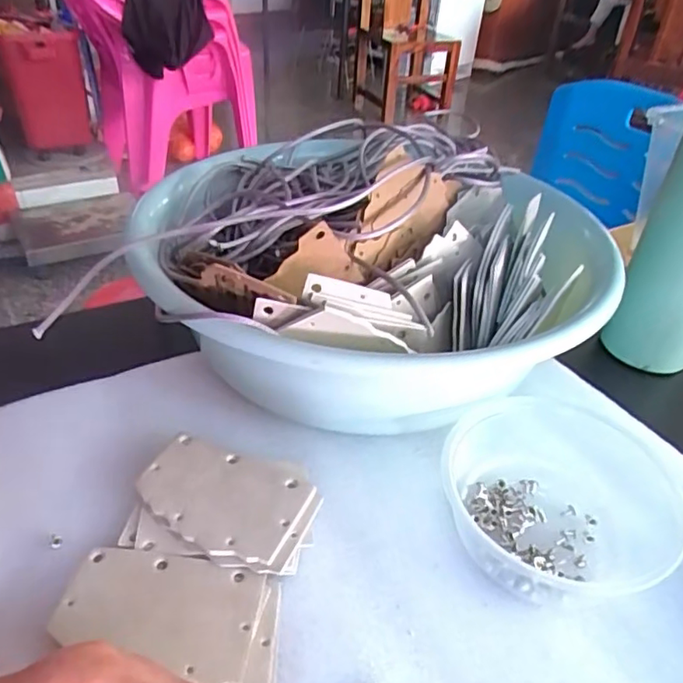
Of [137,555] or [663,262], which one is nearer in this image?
[137,555]

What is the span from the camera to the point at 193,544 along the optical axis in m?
0.278

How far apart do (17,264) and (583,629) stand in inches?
79.03

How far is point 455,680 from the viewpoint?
0.249 m

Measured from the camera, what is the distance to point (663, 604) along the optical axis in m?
0.279

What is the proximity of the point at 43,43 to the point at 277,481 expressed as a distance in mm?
2059

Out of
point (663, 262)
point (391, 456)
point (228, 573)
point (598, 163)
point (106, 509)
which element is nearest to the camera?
point (228, 573)

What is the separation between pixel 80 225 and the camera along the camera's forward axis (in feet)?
6.395

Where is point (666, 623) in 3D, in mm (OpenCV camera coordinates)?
(151, 131, 272)

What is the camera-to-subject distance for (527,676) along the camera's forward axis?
251mm

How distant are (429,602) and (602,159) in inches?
40.38

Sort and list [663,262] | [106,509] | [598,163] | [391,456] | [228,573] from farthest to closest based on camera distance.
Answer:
1. [598,163]
2. [663,262]
3. [391,456]
4. [106,509]
5. [228,573]

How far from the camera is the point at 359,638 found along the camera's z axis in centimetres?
25.9

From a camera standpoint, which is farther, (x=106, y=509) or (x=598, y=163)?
(x=598, y=163)

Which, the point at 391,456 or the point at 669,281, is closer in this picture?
the point at 391,456

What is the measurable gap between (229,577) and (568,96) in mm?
1038

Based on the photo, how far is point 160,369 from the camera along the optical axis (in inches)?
15.28

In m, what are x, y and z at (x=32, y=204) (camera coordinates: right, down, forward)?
(-1.098, -0.485, 2.075)

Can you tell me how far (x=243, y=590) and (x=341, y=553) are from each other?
53 millimetres

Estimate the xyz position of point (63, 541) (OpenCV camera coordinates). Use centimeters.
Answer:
(-13.6, 9.8, 28.6)

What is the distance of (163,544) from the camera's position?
280 millimetres

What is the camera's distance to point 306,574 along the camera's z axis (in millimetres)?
278
